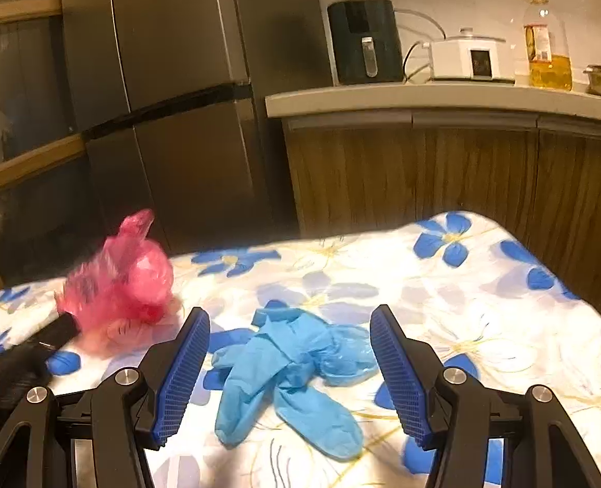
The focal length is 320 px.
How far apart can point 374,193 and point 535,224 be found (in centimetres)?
41.0

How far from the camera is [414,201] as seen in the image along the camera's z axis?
714 millimetres

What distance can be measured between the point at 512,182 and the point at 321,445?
2.271ft

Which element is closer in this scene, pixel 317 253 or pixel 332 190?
pixel 317 253

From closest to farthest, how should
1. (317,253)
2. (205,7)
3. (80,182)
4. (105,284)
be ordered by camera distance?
(105,284)
(317,253)
(205,7)
(80,182)

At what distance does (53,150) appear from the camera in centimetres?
84.7

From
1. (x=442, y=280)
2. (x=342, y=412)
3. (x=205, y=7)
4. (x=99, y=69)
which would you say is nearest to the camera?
(x=342, y=412)

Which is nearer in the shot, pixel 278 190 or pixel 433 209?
pixel 433 209

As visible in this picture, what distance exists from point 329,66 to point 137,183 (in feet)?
2.648

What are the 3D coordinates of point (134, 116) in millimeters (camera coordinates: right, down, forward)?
(-457, -352, 755)

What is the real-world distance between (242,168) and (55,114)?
0.854 metres

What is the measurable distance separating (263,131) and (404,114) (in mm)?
327

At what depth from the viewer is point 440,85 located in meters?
0.555

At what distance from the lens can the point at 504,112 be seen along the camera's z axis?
0.534m

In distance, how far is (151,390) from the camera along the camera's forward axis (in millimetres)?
74

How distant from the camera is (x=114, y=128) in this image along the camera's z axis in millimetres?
811

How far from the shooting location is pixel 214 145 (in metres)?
0.696

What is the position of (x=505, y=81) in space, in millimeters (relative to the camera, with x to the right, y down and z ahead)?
(586, -452, 685)

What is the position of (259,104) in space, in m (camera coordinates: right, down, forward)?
(-0.095, -0.328, 0.703)

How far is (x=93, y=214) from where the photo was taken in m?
1.059

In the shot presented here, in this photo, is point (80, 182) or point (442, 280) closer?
point (442, 280)

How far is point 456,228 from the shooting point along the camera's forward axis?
1.109 feet

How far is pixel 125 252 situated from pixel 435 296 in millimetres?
247
